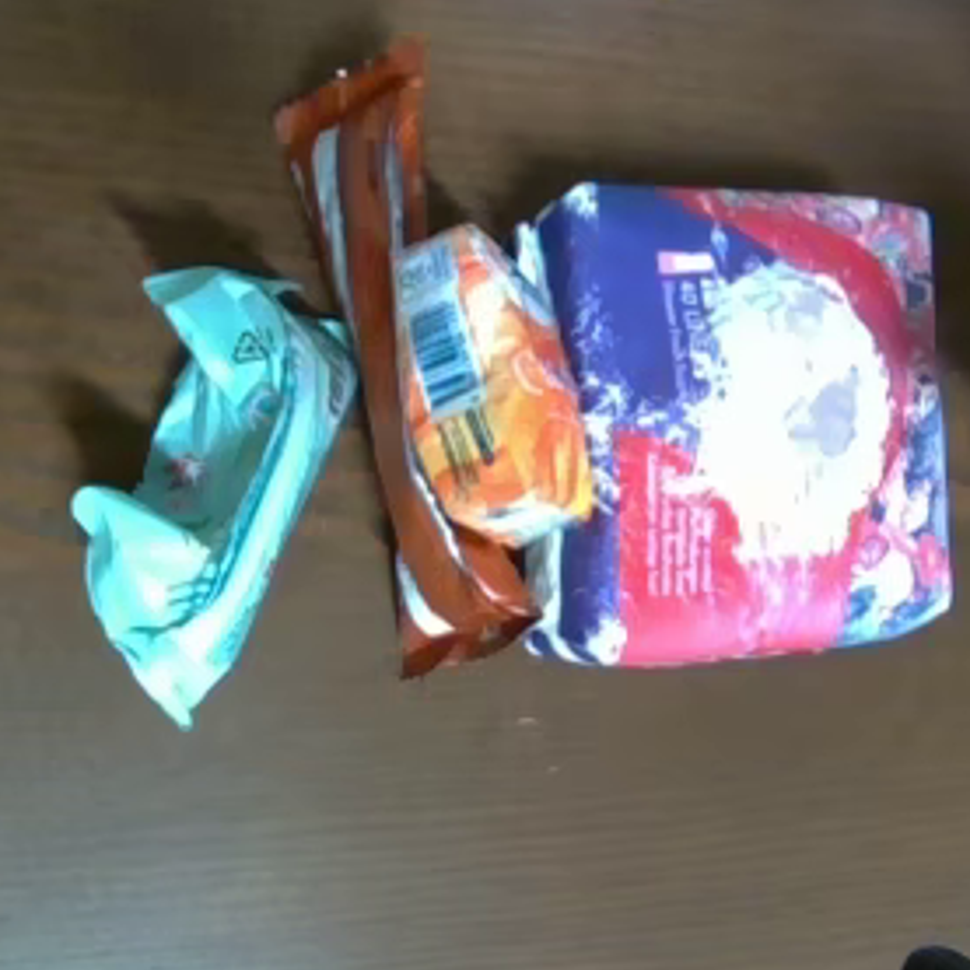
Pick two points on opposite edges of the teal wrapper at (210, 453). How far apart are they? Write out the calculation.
True size ≈ 10.6 cm
Opposite edges: (137, 674), (267, 282)
Size in the image = √((267 − 137)² + (674 − 282)²) = 413 px
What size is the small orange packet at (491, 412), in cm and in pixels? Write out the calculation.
True size ≈ 8.0 cm
Opposite edges: (444, 237), (528, 544)
Size in the image = √((528 − 444)² + (544 − 237)²) = 318 px
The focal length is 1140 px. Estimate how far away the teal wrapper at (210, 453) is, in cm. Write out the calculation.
Depth = focal length × true size / size in the image = 1140 × 10.6 / 413 = 29.3 cm
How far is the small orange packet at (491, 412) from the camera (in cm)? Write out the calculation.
Depth = focal length × true size / size in the image = 1140 × 8.0 / 318 = 28.7 cm
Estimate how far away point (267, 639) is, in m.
0.337
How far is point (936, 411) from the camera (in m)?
0.334
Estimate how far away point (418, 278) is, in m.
0.285
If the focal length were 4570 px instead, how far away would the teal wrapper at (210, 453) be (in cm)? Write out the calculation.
Depth = focal length × true size / size in the image = 4570 × 10.6 / 413 = 117.3 cm
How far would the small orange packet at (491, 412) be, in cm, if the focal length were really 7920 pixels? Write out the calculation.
Depth = focal length × true size / size in the image = 7920 × 8.0 / 318 = 199.2 cm
